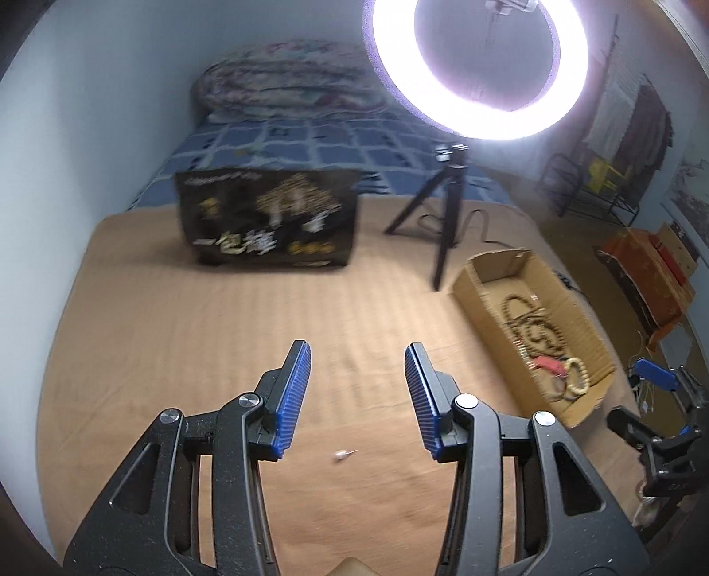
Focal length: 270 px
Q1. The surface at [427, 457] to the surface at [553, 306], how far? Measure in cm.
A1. 31.6 centimetres

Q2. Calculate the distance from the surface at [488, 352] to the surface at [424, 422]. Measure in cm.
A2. 28.7 centimetres

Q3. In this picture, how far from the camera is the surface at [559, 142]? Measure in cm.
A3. 151.6 centimetres

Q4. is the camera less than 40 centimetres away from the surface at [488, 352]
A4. yes

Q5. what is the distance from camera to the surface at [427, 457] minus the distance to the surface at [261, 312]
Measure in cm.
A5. -9.2 centimetres

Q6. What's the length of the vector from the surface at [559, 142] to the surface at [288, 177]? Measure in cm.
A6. 231.8 centimetres

